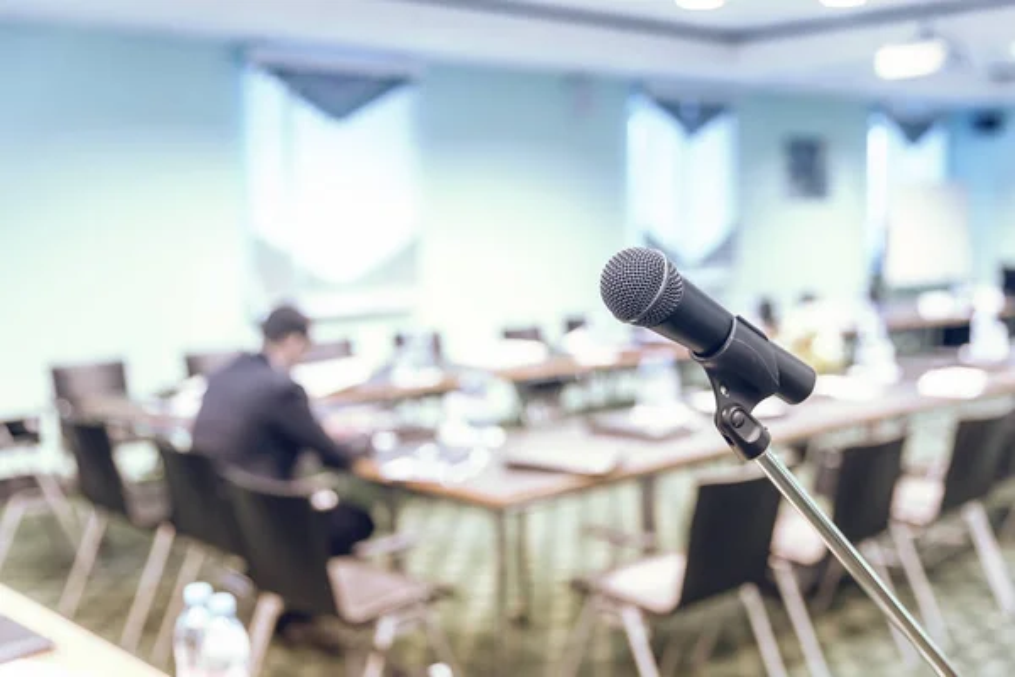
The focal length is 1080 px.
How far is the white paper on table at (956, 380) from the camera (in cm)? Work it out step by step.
Opposite edges: (917, 383), (987, 383)
Actual size ≈ 33.7 cm
Apparent size = 987 - 917 = 70 px
Depth = focal length × actual size / apparent size = 1080 × 33.7 / 70 = 519.9 cm
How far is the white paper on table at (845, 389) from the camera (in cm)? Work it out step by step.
Opposite edges: (816, 383), (883, 393)
Actual size ≈ 32.1 cm
Apparent size = √((883 - 816)² + (393 - 383)²) = 68 px
Depth = focal length × actual size / apparent size = 1080 × 32.1 / 68 = 509.8 cm
